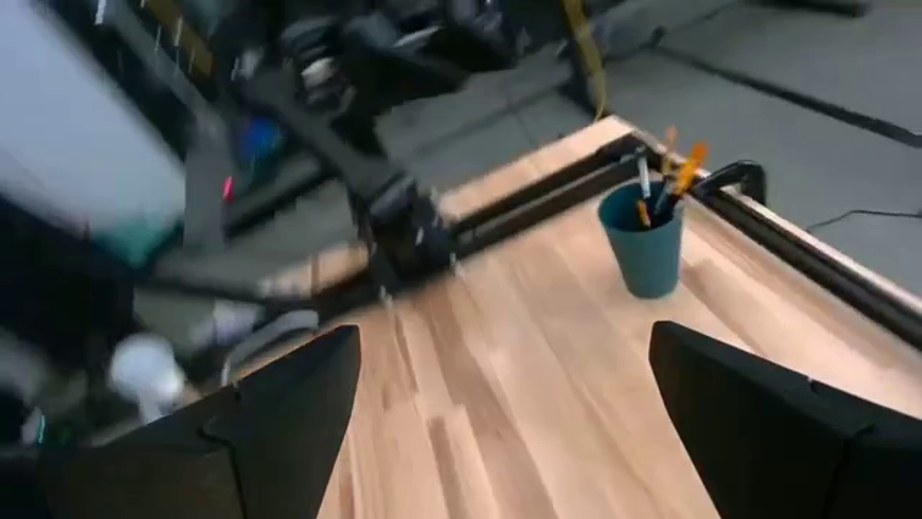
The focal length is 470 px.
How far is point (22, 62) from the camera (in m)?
2.737
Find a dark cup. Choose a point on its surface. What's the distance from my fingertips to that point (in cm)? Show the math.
Where the fingertips would meet: at (515, 338), depth ≈ 10.9 cm
Dark cup: at (644, 247), depth ≈ 44.5 cm
Forward = object depth - fingertip depth = 44.5 - 10.9 = 33.6 cm
Right of the fingertips ≈ 15.6 cm
Down from the fingertips ≈ -2.9 cm
Distance = √(forward² + right² + down²) = √(33.6² + 15.6² + (-2.9)²) = 37.2 cm
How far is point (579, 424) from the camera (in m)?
0.428
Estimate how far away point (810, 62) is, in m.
2.264
